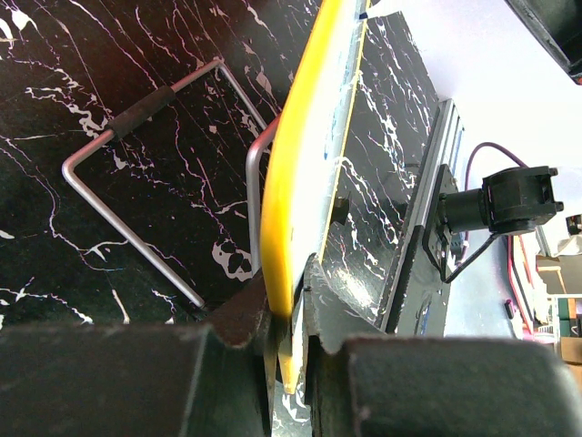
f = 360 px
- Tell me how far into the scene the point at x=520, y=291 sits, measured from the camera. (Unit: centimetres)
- Roughly 88.8 centimetres.
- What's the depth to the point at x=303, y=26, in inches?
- 14.4 inches or so.
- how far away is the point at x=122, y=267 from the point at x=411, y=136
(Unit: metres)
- Just about 0.472 metres.
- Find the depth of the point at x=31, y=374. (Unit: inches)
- Somewhere near 1.2 inches.
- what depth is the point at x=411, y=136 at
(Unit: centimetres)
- Its depth is about 54.3 centimetres.
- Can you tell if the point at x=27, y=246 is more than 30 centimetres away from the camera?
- No.
